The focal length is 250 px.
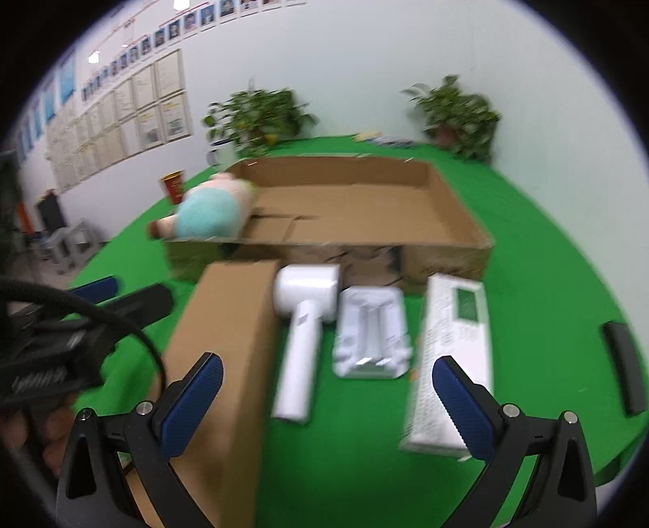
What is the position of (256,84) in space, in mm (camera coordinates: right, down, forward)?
(-373, -1055, 992)

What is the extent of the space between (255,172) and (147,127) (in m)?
1.490

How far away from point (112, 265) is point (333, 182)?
52.3cm

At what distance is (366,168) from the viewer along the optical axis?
0.511 m

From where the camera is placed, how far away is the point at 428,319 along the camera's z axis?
211mm

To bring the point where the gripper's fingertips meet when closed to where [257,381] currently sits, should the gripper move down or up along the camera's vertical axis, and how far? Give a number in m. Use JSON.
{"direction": "down", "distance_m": 0.040}

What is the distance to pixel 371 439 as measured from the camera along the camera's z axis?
167mm

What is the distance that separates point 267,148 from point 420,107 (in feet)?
2.598

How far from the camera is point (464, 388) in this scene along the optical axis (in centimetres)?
7.7

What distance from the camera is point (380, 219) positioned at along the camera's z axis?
41.1 cm

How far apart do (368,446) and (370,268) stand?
0.569ft

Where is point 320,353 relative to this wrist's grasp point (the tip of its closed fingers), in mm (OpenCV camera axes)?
(-7, 32, 103)

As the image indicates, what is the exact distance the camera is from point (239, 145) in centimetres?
96.4

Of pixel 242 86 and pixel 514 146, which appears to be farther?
pixel 242 86

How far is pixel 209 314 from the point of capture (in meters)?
0.195

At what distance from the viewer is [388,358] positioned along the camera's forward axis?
0.202 m

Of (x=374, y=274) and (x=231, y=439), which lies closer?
(x=231, y=439)

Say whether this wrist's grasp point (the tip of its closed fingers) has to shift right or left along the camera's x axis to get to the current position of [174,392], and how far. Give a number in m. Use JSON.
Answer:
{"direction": "left", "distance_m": 0.054}

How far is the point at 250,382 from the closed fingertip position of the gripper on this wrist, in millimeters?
71

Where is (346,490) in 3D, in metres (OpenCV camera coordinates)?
(0.014, 0.154, 0.135)

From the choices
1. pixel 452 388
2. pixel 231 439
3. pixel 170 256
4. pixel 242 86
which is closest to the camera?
pixel 452 388

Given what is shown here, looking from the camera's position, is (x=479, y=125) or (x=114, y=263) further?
(x=479, y=125)

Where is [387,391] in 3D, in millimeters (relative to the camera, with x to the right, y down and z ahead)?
(53, 95, 198)

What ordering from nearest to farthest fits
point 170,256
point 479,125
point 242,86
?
point 170,256 < point 479,125 < point 242,86

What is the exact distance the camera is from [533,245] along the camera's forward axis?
14.29 inches

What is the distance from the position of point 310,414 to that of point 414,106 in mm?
1347

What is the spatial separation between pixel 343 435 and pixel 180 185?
68.7 centimetres
